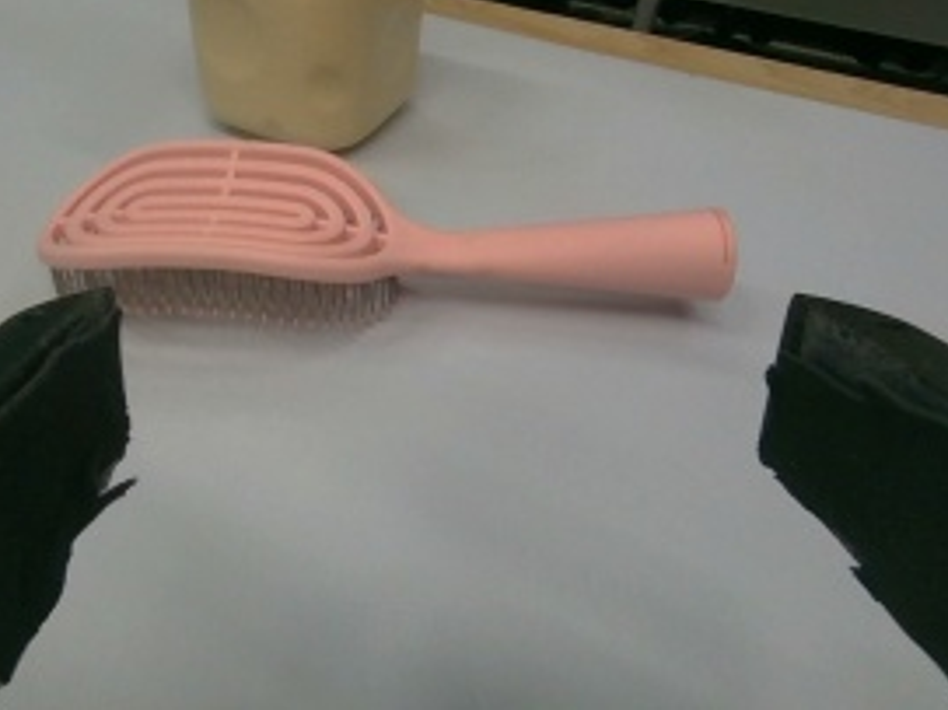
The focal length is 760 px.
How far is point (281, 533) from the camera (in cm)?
19.4
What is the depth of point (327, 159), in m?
0.269
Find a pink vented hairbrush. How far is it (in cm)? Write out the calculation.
Location: (225, 229)
Opposite edges: (55, 219), (736, 261)
Size in the image = √((736 − 55)² + (261 − 219)²) = 682 px
Actual size ≈ 21.8 cm
Depth = focal length × actual size ÷ size in the image = 760 × 21.8 ÷ 682 = 24.3 cm
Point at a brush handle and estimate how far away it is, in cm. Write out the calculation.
Location: (648, 253)
Opposite edges: (400, 255), (736, 255)
Size in the image = 736 − 400 = 336 px
Actual size ≈ 10.4 cm
Depth = focal length × actual size ÷ size in the image = 760 × 10.4 ÷ 336 = 23.5 cm
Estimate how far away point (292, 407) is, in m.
0.225
